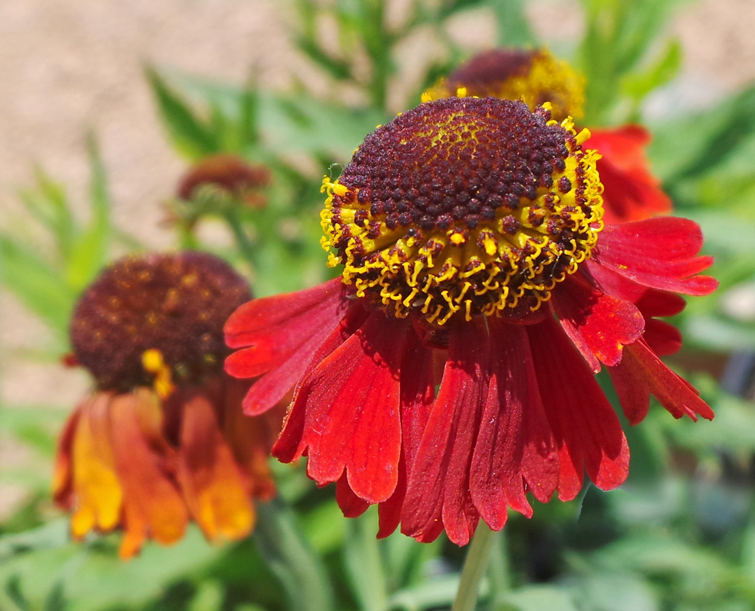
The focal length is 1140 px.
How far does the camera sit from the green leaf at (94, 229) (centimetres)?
About 15.6 cm

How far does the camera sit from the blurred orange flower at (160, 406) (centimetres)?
About 11.2 cm

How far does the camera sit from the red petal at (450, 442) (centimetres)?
About 8.0 cm

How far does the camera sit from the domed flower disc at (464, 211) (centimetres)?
About 8.0 cm

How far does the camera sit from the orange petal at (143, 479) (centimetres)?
About 11.1 cm

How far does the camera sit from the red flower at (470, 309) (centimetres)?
About 8.1 cm

